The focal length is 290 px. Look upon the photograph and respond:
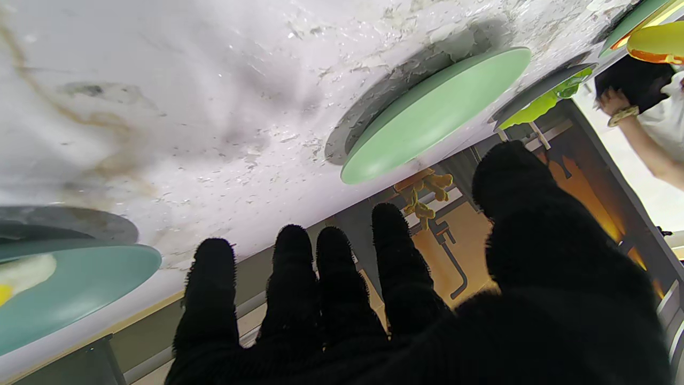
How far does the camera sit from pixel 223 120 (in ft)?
0.432

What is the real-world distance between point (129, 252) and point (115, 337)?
0.371 meters

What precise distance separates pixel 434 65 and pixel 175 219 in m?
0.204

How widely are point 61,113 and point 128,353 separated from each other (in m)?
0.481

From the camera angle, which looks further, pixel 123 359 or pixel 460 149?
pixel 460 149

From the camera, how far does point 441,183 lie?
2.315 feet

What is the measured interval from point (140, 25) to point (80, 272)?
0.594 ft

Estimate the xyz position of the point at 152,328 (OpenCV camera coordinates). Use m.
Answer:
(-0.293, 0.209, 0.440)

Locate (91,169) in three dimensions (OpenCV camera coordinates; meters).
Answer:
(-0.101, -0.008, 0.115)

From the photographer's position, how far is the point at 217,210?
0.227m

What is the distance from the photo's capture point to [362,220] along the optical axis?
0.606 meters

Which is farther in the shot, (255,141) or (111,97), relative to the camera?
(255,141)

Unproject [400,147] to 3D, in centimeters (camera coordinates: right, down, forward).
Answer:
(5.8, -4.5, 30.2)

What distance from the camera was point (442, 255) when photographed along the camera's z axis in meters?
0.669

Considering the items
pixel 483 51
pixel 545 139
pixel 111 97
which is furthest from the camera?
pixel 545 139

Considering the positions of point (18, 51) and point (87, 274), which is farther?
point (87, 274)

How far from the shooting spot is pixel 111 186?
0.132 m

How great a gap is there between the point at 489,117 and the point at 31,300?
56.6cm

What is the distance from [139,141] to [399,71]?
0.141 m

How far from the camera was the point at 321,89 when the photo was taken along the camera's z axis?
0.149 meters

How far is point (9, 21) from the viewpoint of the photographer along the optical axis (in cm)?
6.0

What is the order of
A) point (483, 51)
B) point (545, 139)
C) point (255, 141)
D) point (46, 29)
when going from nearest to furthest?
point (46, 29) → point (255, 141) → point (483, 51) → point (545, 139)

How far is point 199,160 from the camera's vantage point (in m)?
0.151
